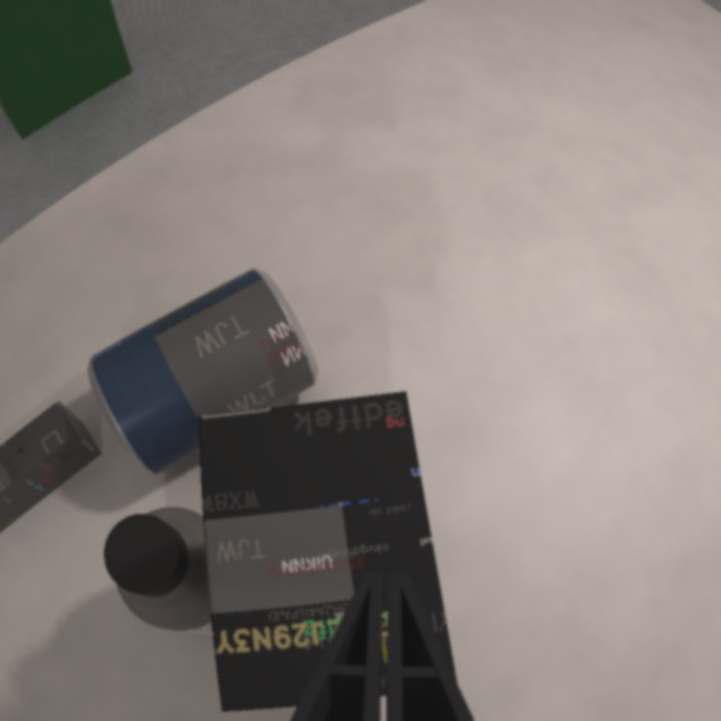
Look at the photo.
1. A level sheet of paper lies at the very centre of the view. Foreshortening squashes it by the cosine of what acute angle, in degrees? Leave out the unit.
27
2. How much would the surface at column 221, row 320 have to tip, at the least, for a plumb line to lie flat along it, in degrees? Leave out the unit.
89
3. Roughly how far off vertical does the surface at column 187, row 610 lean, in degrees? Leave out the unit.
29
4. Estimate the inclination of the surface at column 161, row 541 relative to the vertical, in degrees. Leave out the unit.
90
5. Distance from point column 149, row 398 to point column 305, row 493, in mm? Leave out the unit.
177
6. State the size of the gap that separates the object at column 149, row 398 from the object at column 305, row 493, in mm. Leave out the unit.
65
